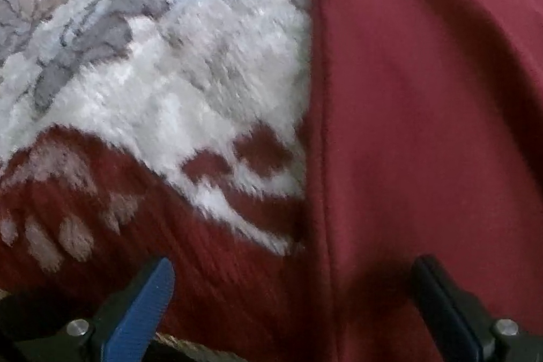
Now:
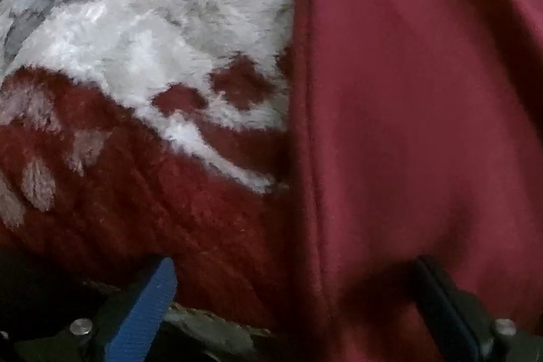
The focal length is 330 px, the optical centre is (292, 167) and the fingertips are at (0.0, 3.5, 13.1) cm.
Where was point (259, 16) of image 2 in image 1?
[277, 83]
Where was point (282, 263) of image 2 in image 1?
[299, 315]
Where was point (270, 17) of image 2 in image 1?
[288, 84]
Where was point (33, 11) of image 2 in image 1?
[60, 63]
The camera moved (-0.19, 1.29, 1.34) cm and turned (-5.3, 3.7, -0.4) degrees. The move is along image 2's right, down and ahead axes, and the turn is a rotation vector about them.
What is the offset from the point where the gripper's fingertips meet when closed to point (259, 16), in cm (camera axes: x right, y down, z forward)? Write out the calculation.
Same point in image 1: (277, 83)
Lens distortion: too large to triangulate
Depth: about 13.8 cm
Right of the camera: about -1.5 cm
Down from the camera: about -6.8 cm
From the fingertips = (right, down, depth) - fingertips = (-1.5, -6.8, 13.8) - (0.0, 3.5, 13.1) = (-1.5, -10.3, 0.7) cm
Would the fingertips close on that exact spot? no
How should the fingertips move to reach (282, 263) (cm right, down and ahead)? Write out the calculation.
Same point in image 1: (299, 315)
Lens distortion: too large to triangulate
Depth: about 10.8 cm
Right of the camera = (x - centre x) * depth / focal length = (282 - 292) * 10.8 / 330 = -0.3 cm
Down from the camera = (y - centre y) * depth / focal length = (263 - 167) * 10.8 / 330 = 3.1 cm
From the fingertips = (right, down, depth) - fingertips = (-0.3, 3.1, 10.8) - (0.0, 3.5, 13.1) = (-0.3, -0.4, -2.3) cm
Would the fingertips close on that exact spot? yes
